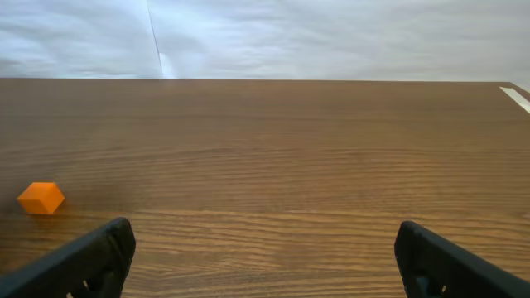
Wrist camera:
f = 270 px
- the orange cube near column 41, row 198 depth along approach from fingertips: 15.9 cm
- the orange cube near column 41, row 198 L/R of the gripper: left
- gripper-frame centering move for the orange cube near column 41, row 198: 24.8 cm left, 11.2 cm down
